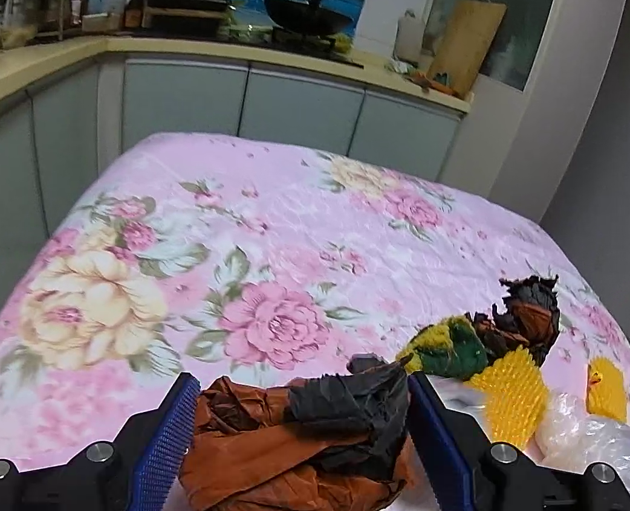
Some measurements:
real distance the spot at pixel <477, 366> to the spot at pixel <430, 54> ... 1584mm.
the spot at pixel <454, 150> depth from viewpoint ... 1259mm.
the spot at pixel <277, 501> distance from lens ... 84mm.
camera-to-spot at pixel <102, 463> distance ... 59mm.
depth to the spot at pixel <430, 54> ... 1422mm.
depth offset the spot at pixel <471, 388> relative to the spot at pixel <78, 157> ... -618mm.
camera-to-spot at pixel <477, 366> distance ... 232mm.
